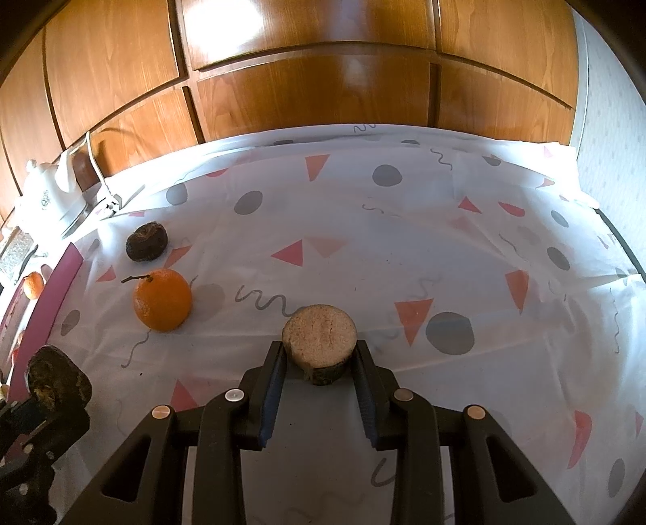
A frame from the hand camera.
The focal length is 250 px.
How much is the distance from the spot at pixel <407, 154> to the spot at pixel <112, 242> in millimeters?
It's about 341 mm.
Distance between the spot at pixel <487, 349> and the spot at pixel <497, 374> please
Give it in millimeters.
16 mm
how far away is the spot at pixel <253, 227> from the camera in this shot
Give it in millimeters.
Depth: 201 mm.
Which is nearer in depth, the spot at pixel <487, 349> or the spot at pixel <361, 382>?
I'd say the spot at pixel <361, 382>.
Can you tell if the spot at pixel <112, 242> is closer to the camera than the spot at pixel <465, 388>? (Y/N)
N
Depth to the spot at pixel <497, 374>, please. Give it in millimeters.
Around 101 mm.
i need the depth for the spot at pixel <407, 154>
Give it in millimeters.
It's roughly 226 mm from the lens.
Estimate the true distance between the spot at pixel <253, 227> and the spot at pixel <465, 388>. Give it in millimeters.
Looks like 190 mm.
